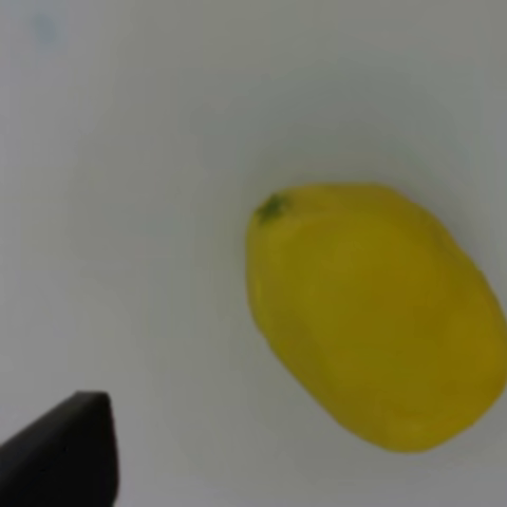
**Question:** Is the yellow lemon at a distance of less than 3 cm from the tips of the gripper fingers? Reply YES or NO.
**Answer:** NO.

